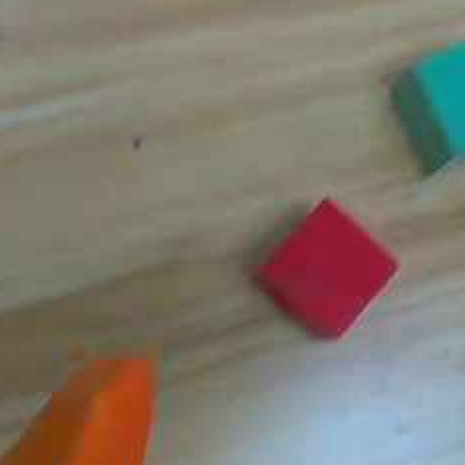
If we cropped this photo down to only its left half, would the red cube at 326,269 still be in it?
No
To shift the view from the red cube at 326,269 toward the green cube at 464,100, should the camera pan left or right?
Right
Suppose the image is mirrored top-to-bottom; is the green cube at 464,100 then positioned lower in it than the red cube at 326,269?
Yes
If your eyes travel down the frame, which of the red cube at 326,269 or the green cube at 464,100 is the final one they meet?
The red cube
